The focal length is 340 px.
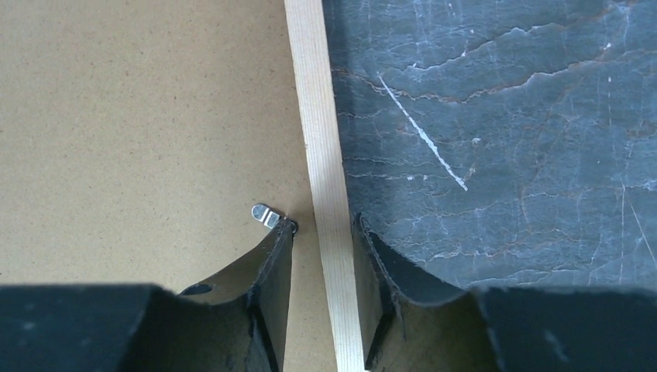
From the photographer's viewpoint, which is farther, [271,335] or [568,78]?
[568,78]

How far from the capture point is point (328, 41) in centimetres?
14.9

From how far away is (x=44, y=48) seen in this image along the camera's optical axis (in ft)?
0.484

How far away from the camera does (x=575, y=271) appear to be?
0.546 ft

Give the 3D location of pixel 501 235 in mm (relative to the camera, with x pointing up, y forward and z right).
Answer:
(-24, 164, 86)

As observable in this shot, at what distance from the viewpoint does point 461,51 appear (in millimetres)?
149

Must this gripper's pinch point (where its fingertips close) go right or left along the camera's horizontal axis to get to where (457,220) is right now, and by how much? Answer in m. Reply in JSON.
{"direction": "right", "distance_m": 0.065}

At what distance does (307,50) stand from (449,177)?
87 millimetres

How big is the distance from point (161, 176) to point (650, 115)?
228mm

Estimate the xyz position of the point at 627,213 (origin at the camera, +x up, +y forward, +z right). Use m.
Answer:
(-0.013, 0.161, 0.145)

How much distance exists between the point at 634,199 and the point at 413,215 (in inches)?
4.17

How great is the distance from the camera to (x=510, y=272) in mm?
167

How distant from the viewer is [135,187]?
157mm

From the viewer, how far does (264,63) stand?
0.489 feet

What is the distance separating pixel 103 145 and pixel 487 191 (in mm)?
181

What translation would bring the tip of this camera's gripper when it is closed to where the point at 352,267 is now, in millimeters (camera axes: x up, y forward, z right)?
(-20, 5, 14)

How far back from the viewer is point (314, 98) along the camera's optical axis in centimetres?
14.4

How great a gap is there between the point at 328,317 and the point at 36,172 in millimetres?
155

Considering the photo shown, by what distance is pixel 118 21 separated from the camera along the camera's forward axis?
0.456ft

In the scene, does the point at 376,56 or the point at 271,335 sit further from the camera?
the point at 376,56

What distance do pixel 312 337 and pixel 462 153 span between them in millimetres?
118

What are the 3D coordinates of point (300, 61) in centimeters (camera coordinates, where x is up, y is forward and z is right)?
(5.4, 14.4, -1.1)

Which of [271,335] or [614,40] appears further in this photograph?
[614,40]

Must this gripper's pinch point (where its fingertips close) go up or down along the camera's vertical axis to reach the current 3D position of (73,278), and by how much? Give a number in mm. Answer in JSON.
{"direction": "down", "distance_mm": 29}

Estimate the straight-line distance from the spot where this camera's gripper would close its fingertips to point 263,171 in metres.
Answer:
0.037
